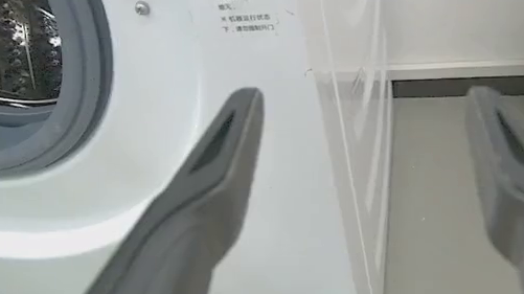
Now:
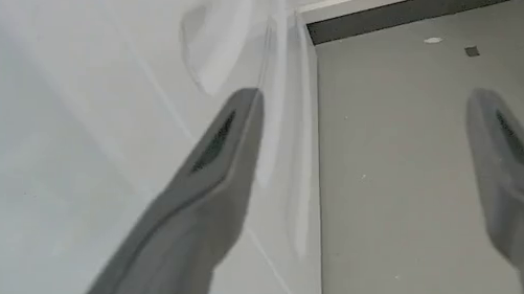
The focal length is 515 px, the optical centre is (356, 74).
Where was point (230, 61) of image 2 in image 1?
[363, 115]
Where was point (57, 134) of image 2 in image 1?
[307, 159]
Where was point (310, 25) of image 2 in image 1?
[394, 82]
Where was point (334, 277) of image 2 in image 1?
out of view
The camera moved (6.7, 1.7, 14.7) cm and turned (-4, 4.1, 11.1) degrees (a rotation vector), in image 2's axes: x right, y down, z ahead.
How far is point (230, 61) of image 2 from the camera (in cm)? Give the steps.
Match in image 1: (363, 115)
Lens distortion: small
With the camera's turn undone = (363, 115) rotated by (4, -4.1, -11.1) degrees = (331, 81)
Shift in x = 331 - 230 = 101 px
Pixels from centre = 331 - 356 = -25 px
Depth = (focal length * move right - pixels from centre * move ahead) / shift = (515 * 6.7 - (-25) * 14.7) / 101 = (3450.5 - (-367.5)) / 101 = 3818 / 101 = 37.8 cm
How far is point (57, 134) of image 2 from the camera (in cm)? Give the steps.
Match in image 1: (307, 159)
Lens distortion: small
With the camera's turn undone = (307, 159) rotated by (4, -4.1, -11.1) degrees = (284, 135)
Shift in x = 284 - 57 = 227 px
Pixels from centre = 284 - 356 = -72 px
Depth = (focal length * move right - pixels from centre * move ahead) / shift = (515 * 6.7 - (-72) * 14.7) / 227 = (3450.5 - (-1058.4)) / 227 = 4508.9 / 227 = 19.9 cm
